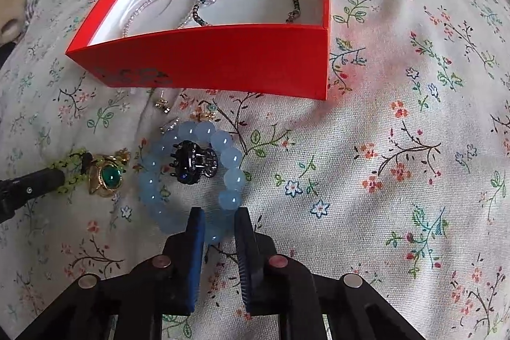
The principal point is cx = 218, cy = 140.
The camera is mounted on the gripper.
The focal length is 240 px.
1. Please state where the small trinket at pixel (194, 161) is relative to the camera as three numbers (x, y, z) in cm, using axes x right, y down, z forward.
(-1.4, 0.4, 12.9)
2. Where is the green stone located with respect to the camera? Answer as x, y, z in cm, with axes x right, y down, z forward.
(-7.4, 1.7, 15.6)
